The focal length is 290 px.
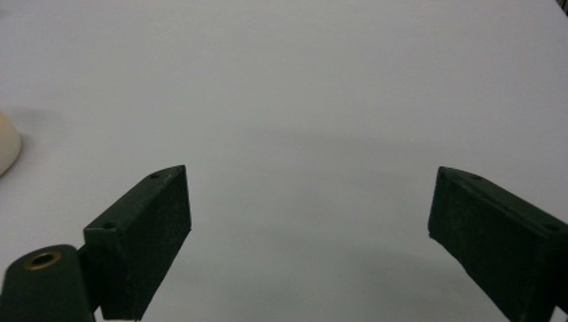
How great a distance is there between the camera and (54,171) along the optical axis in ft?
0.548

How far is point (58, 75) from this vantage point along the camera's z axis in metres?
0.230

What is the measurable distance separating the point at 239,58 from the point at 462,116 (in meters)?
0.162

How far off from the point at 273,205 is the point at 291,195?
11mm

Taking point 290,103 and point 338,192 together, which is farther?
point 290,103

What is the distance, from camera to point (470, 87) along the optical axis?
0.619 ft

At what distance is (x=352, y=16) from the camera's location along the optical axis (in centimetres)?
25.9

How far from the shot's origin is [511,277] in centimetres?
6.5

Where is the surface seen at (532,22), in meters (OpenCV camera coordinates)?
(0.201, -0.112, 0.234)

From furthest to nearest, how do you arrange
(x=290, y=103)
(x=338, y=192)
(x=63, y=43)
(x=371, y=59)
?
1. (x=63, y=43)
2. (x=371, y=59)
3. (x=290, y=103)
4. (x=338, y=192)

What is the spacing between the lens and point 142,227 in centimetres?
6.9

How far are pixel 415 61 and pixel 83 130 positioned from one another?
0.233 m

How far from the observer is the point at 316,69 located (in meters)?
0.212

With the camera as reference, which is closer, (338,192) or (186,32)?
(338,192)

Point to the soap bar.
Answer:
(10, 153)

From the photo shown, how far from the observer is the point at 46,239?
0.140m

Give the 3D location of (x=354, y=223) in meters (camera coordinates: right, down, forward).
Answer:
(0.033, 0.029, 0.135)

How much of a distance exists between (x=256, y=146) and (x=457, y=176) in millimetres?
109
